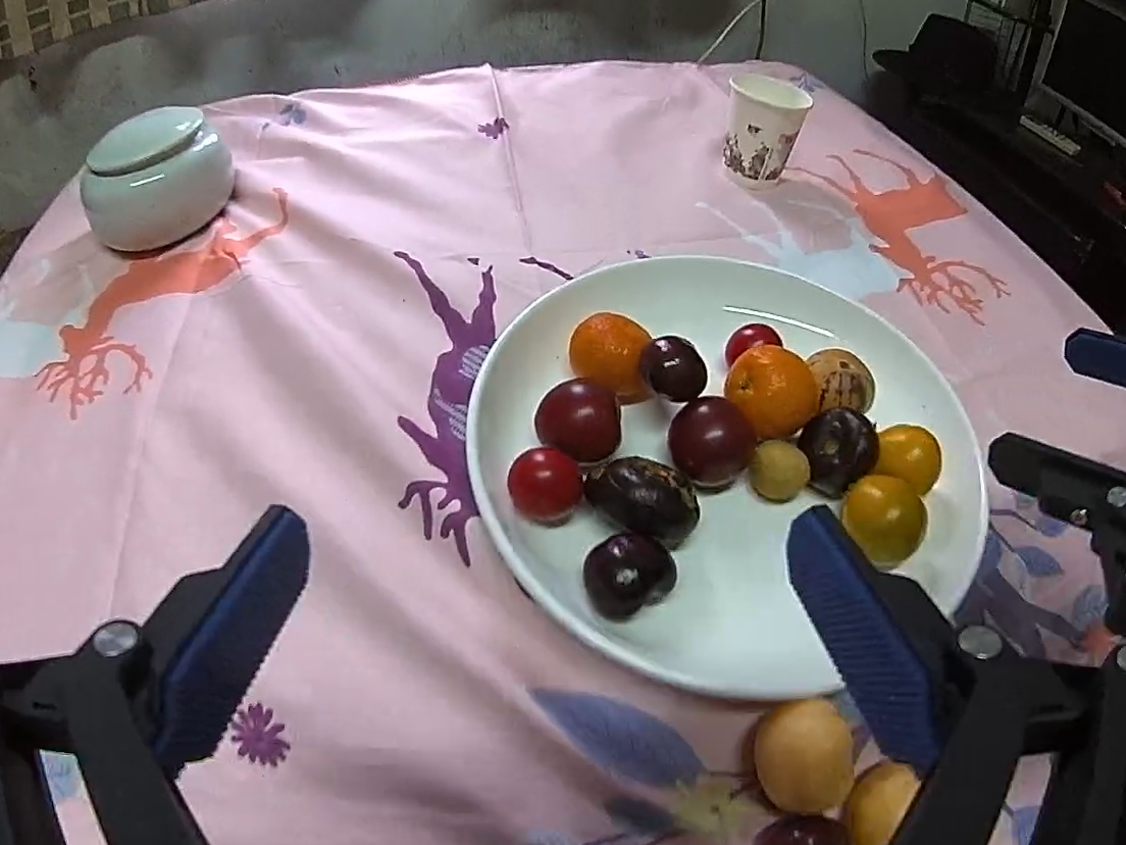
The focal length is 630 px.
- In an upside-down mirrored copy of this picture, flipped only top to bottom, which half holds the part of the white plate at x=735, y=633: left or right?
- right
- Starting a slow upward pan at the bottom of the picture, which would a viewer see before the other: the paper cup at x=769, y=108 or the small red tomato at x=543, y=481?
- the small red tomato
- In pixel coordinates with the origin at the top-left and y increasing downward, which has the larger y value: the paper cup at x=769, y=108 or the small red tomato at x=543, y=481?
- the small red tomato
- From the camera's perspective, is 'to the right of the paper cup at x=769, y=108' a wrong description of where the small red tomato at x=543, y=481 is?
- yes
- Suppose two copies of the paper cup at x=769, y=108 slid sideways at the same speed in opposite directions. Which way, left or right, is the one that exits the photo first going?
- right
